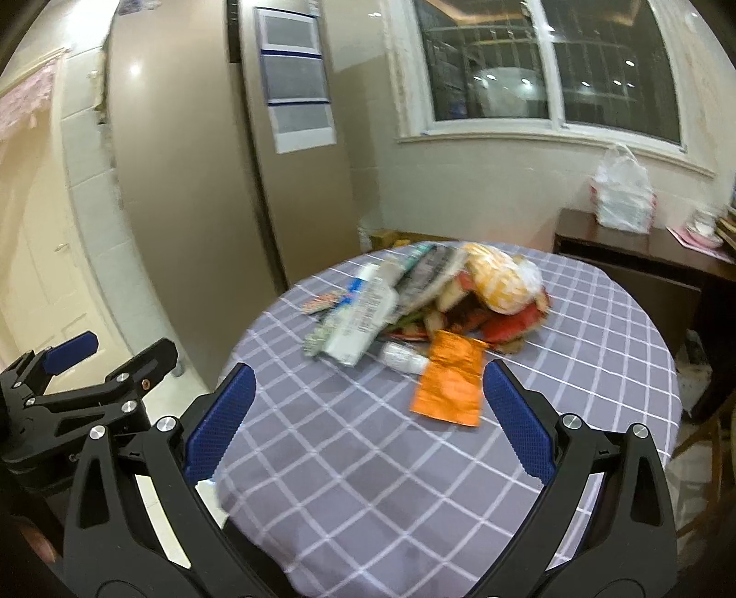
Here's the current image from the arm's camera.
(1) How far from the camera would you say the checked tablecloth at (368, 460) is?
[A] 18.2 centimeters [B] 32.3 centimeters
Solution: [A] 18.2 centimeters
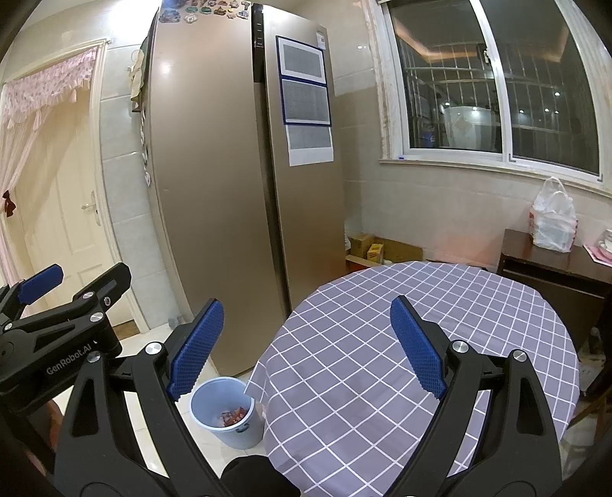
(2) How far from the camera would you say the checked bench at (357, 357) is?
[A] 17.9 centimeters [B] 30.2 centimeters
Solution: [B] 30.2 centimeters
